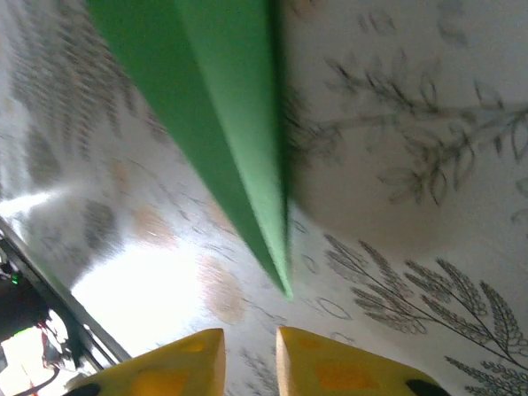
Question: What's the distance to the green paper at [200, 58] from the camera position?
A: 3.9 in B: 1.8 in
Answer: A

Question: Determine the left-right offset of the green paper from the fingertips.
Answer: 0.6 in to the left.

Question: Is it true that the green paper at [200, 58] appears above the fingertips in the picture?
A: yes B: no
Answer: A

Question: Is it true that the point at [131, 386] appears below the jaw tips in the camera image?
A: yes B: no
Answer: A

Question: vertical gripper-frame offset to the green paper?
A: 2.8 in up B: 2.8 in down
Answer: A

